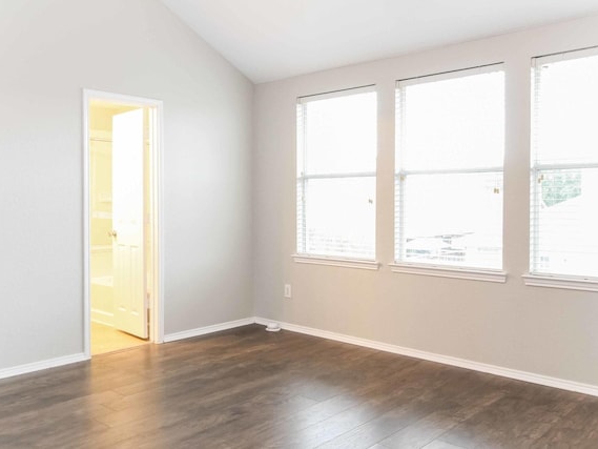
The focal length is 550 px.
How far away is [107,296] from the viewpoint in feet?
18.0

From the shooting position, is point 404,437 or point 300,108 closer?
point 404,437

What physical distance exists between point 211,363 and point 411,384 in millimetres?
1477

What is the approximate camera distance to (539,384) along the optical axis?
3.68 metres

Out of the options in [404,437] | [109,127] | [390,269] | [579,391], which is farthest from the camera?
[109,127]

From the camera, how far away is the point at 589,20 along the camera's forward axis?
136 inches

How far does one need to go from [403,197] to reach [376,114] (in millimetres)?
719

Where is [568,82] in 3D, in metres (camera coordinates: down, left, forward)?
(-0.91, -1.73, 3.58)

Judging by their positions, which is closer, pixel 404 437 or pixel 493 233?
pixel 404 437

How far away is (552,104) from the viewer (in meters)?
3.64

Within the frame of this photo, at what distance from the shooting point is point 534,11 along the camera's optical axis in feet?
11.5

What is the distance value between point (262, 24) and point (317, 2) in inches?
24.9

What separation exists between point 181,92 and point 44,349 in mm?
2361

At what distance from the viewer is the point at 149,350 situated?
4.48 m

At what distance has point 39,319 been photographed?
390cm

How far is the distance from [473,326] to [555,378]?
0.62 metres

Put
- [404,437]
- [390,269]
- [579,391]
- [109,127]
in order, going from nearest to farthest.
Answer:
[404,437] < [579,391] < [390,269] < [109,127]

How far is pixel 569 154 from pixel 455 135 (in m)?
0.81

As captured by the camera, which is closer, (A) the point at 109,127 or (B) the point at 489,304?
(B) the point at 489,304

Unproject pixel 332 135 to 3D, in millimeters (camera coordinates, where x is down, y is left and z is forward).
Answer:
(-793, -298, 4900)

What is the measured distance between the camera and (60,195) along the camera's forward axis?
13.1ft

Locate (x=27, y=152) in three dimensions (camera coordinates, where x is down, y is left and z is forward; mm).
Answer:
(-498, 1889, 3813)

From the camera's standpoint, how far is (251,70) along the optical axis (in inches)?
205
